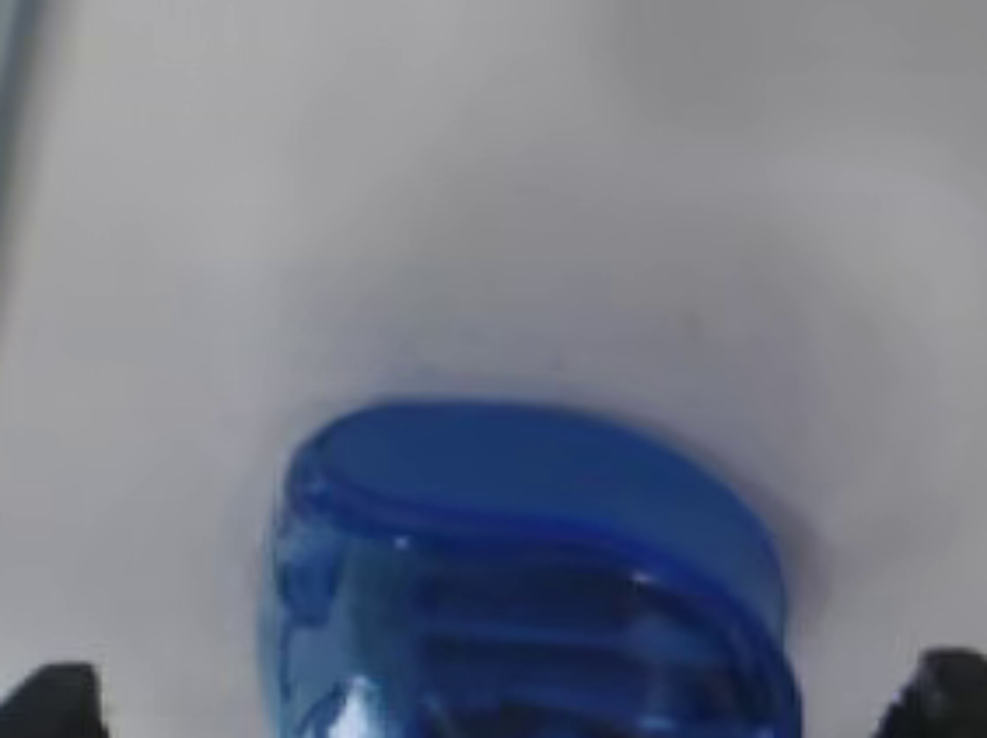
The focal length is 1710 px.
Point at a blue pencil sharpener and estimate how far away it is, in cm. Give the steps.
Position in the image: (537, 711)
Opposite edges: (264, 659), (785, 659)
Span in the image = 785 - 264 = 521 px
Real span ≈ 3.8 cm
Distance from the camera = focal length · real span / span in the image = 1710 · 3.8 / 521 = 12.5 cm
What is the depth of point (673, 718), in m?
0.123
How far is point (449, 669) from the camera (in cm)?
12.3
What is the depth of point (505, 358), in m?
0.131
